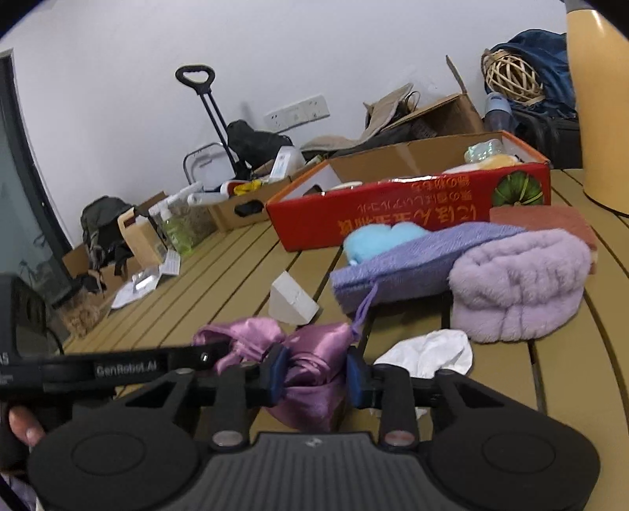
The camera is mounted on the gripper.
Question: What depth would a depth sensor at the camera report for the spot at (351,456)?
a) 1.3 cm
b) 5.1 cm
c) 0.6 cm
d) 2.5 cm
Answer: b

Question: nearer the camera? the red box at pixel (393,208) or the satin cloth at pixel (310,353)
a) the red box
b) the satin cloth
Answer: b

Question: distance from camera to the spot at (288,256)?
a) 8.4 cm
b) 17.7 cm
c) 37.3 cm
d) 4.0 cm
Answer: c

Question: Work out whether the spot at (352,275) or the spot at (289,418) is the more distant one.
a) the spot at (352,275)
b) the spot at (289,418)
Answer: a

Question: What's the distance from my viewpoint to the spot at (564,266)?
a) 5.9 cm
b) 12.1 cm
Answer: b

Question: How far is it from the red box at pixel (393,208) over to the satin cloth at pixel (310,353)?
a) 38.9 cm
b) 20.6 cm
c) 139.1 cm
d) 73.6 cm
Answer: b

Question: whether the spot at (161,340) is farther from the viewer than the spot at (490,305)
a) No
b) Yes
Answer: b

